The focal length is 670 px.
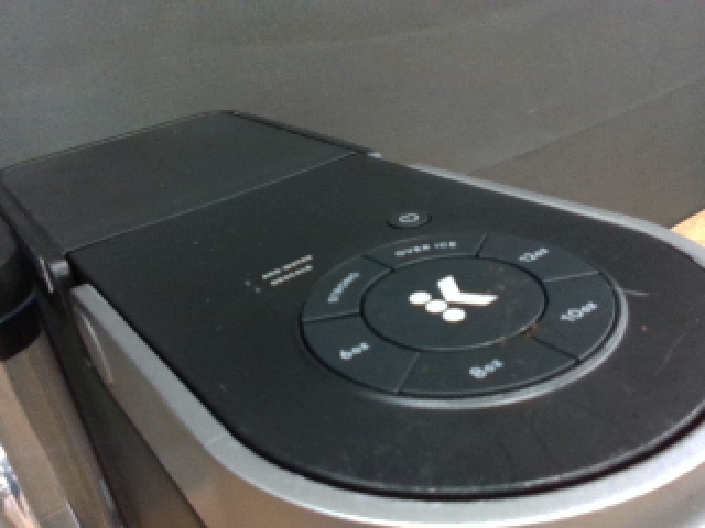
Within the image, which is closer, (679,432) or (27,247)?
(679,432)

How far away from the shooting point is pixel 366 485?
10.2 cm

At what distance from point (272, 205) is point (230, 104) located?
0.25 meters

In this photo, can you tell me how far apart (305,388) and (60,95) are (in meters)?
0.33

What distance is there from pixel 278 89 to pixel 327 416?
370 millimetres

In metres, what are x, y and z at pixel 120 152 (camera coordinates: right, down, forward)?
(-0.105, -0.048, 0.294)

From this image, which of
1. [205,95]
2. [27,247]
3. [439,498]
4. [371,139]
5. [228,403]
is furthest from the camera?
[371,139]

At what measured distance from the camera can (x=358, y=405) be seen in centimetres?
11.8

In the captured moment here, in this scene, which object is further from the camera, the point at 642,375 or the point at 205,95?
the point at 205,95

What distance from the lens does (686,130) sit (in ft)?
2.43

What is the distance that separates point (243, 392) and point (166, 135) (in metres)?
0.21

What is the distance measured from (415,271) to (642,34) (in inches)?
22.71

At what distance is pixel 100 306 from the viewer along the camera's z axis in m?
0.17

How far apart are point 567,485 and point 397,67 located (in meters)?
0.43

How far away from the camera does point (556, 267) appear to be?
15.2cm

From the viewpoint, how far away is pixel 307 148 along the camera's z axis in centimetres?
26.5

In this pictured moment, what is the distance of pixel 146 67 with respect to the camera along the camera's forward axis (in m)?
0.41

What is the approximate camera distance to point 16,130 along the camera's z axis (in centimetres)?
38.1

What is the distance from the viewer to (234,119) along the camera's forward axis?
0.32m

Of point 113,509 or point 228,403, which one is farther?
point 113,509

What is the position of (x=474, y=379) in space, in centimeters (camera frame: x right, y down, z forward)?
(2.0, 2.1, 12.0)

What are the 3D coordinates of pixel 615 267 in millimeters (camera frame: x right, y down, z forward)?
(56, 1, 150)

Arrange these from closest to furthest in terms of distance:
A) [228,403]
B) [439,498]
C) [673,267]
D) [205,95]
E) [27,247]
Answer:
[439,498]
[228,403]
[673,267]
[27,247]
[205,95]
